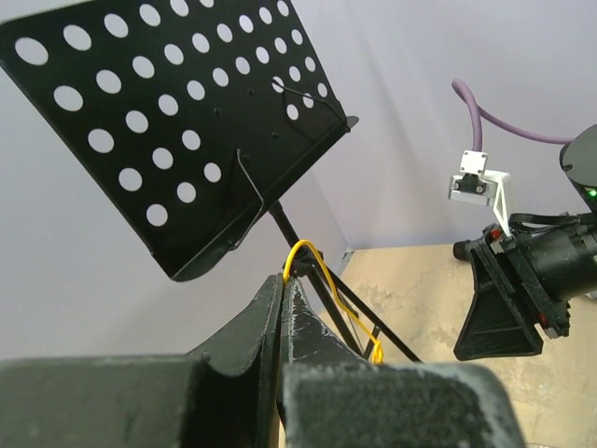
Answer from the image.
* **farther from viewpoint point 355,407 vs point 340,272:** point 340,272
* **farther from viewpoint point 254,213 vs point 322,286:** point 322,286
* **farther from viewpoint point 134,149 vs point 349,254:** point 349,254
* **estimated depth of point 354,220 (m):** 1.051
